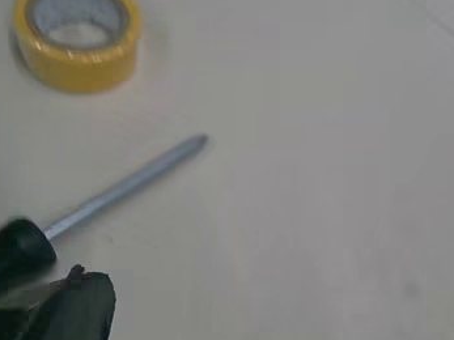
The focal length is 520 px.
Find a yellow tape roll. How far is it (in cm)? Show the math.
Location: (77, 21)
Opposite edges: (16, 32), (140, 32)
Size in the image = 140 − 16 = 124 px
Actual size ≈ 4.4 cm
Depth = focal length × actual size / size in the image = 520 × 4.4 / 124 = 18.5 cm
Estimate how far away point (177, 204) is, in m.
0.182
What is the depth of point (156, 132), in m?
0.192
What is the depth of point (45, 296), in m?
0.076
